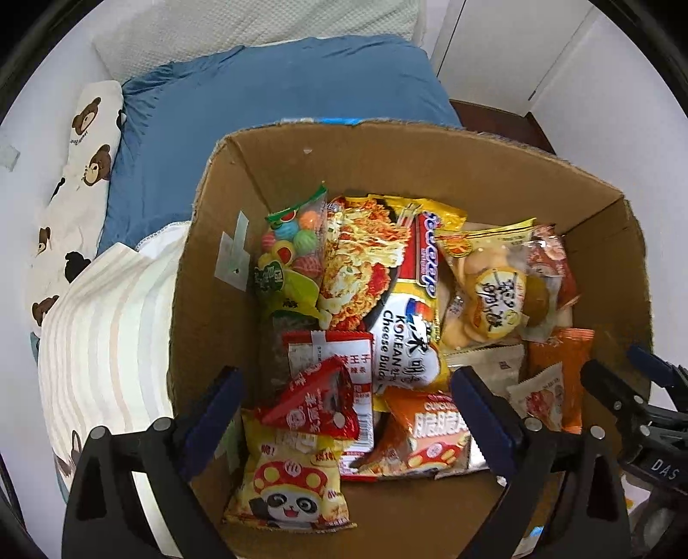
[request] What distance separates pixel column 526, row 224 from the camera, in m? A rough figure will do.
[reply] about 0.17 metres
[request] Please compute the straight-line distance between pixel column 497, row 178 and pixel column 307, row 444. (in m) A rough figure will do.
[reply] about 0.22 metres
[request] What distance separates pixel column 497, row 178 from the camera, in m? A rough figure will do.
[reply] about 0.15 metres
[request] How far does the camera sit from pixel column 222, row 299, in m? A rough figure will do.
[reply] about 0.15 metres
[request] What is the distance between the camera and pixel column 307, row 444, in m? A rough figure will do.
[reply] about 0.15 metres
